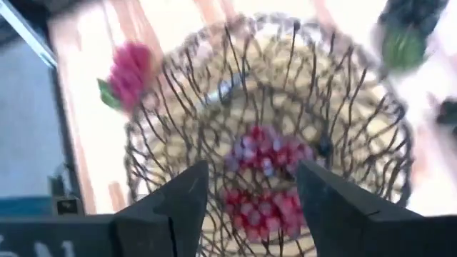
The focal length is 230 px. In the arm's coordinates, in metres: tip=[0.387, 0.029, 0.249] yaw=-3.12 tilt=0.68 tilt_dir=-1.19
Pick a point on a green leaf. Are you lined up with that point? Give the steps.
Green leaf: pixel (108, 98)
Going straight down, the gripper lands at: (283, 186)
Error right in the image ≈ -0.297 m
Error up in the image ≈ 0.154 m
Image right, in the arm's axes = (cos(yaw), sin(yaw)) = (cos(-3.12), sin(-3.12)) = (-1.000, -0.022)
Image up, in the arm's axes = (-sin(yaw), cos(yaw)) = (0.022, -1.000)
Move = error right × image right + error up × image up = -0.297 × (-1.000, -0.022) + 0.154 × (0.022, -1.000) = (0.300, -0.147) m
New position = tip + move = (0.387, 0.029) + (0.300, -0.147) = (0.687, -0.118) m
Length of the move = √(0.300² + (-0.147)²) = 0.334 m
Lined up (within 0.02 m)? 0.334 ≥ 0.02, so no
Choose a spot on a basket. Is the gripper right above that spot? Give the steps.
Basket: pixel (284, 76)
Going straight down, the gripper lands at: (283, 186)
Error right in the image ≈ 0.010 m
Error up in the image ≈ 0.160 m
Image right, in the arm's axes = (cos(yaw), sin(yaw)) = (cos(-3.12), sin(-3.12)) = (-1.000, -0.022)
Image up, in the arm's axes = (-sin(yaw), cos(yaw)) = (0.022, -1.000)
Move = error right × image right + error up × image up = 0.010 × (-1.000, -0.022) + 0.160 × (0.022, -1.000) = (-0.006, -0.160) m
New position = tip + move = (0.387, 0.029) + (-0.006, -0.160) = (0.381, -0.131) m
Length of the move = √((-0.006)² + (-0.160)²) = 0.160 m
Lined up (within 0.02 m)? 0.160 ≥ 0.02, so no
